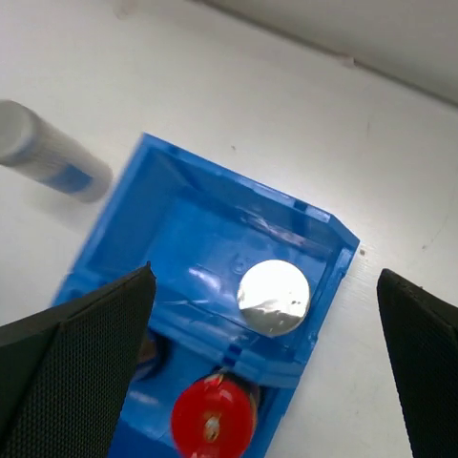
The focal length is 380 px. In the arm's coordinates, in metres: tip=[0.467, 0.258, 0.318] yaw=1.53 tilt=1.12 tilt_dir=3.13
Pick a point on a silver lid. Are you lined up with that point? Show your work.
Silver lid: pixel (273, 298)
Going straight down, the gripper lands at: (283, 298)
Error right in the picture ~ -0.008 m
Error up in the picture ~ 0.000 m
Picture right, in the arm's axes = (cos(yaw), sin(yaw)) = (cos(1.53), sin(1.53)) = (0.041, 0.999)
Picture up, in the arm's axes = (-sin(yaw), cos(yaw)) = (-0.999, 0.041)
Move = error right * picture right + error up * picture up = -0.008 * (0.041, 0.999) + 0.000 * (-0.999, 0.041) = (0.000, -0.008) m
New position = tip + move = (0.467, 0.258) + (0.000, -0.008) = (0.467, 0.250) m
Length of the move = sqrt(0.000**2 + (-0.008)**2) = 0.008 m
Lined up (within 0.02 m)? 0.008 < 0.02, so yes
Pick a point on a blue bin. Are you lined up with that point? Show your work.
Blue bin: pixel (181, 214)
Going straight down, the gripper lands at: (283, 298)
Error right in the picture ~ -0.135 m
Error up in the picture ~ 0.111 m
Picture right, in the arm's axes = (cos(yaw), sin(yaw)) = (cos(1.53), sin(1.53)) = (0.041, 0.999)
Picture up, in the arm's axes = (-sin(yaw), cos(yaw)) = (-0.999, 0.041)
Move = error right * picture right + error up * picture up = -0.135 * (0.041, 0.999) + 0.111 * (-0.999, 0.041) = (-0.116, -0.130) m
New position = tip + move = (0.467, 0.258) + (-0.116, -0.130) = (0.351, 0.128) m
Length of the move = sqrt((-0.116)**2 + (-0.130)**2) = 0.174 m
Lined up (within 0.02 m)? 0.174 >= 0.02, so no
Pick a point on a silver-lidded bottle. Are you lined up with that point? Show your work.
Silver-lidded bottle: pixel (14, 137)
Going straight down, the gripper lands at: (283, 298)
Error right in the picture ~ -0.243 m
Error up in the picture ~ 0.140 m
Picture right, in the arm's axes = (cos(yaw), sin(yaw)) = (cos(1.53), sin(1.53)) = (0.041, 0.999)
Picture up, in the arm's axes = (-sin(yaw), cos(yaw)) = (-0.999, 0.041)
Move = error right * picture right + error up * picture up = -0.243 * (0.041, 0.999) + 0.140 * (-0.999, 0.041) = (-0.150, -0.237) m
New position = tip + move = (0.467, 0.258) + (-0.150, -0.237) = (0.317, 0.021) m
Length of the move = sqrt((-0.150)**2 + (-0.237)**2) = 0.280 m
Lined up (within 0.02 m)? 0.280 >= 0.02, so no
